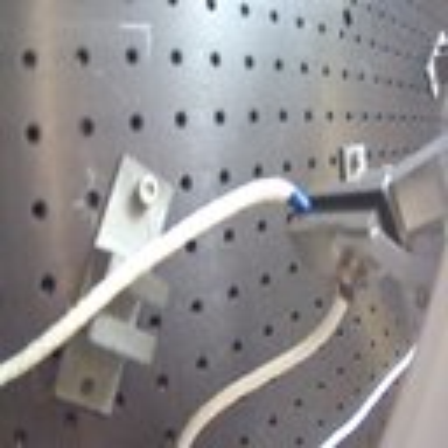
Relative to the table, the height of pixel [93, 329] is 2.8 cm.
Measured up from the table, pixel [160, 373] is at 0.0 cm.
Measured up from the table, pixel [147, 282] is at 2.8 cm.
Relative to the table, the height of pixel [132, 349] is 2.8 cm.
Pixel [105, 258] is 2.3 cm above the table.
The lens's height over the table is 16.4 cm.
